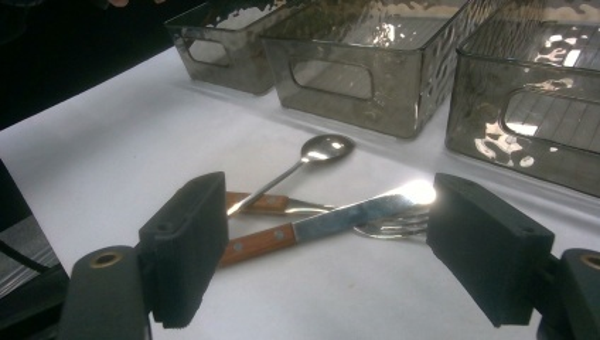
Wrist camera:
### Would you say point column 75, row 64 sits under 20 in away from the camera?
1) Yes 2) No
2

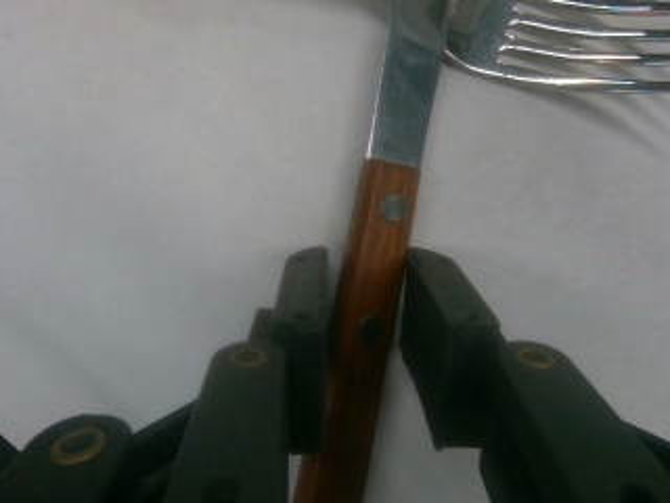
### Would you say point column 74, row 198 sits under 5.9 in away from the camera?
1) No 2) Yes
2

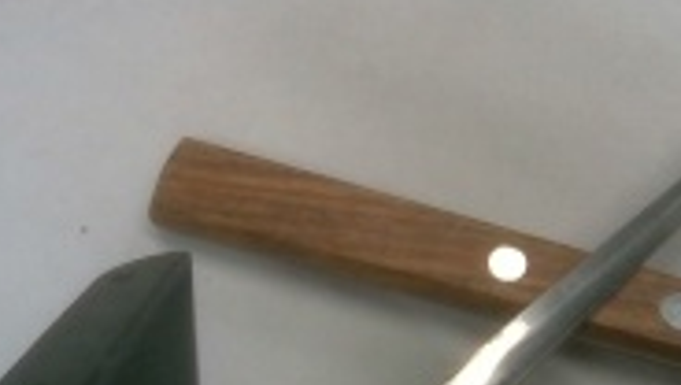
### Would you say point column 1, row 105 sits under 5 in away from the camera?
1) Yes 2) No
2

